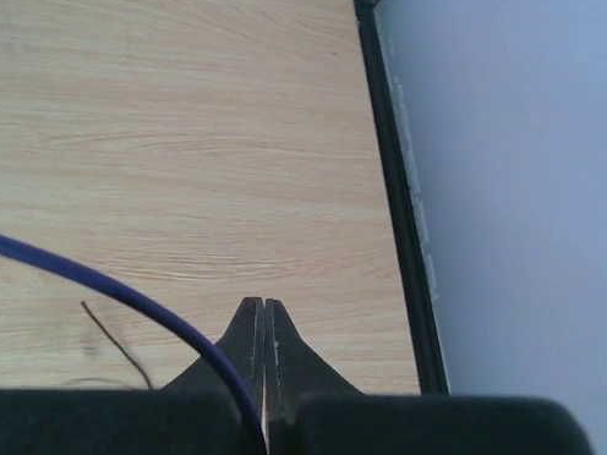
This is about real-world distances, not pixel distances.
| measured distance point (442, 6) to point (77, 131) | 428 millimeters |
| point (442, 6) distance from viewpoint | 574 millimeters |
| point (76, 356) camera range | 358 millimeters |
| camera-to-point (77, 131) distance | 414 millimeters |
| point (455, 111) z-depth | 552 millimeters |
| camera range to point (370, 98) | 564 millimeters |
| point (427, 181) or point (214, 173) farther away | point (427, 181) |
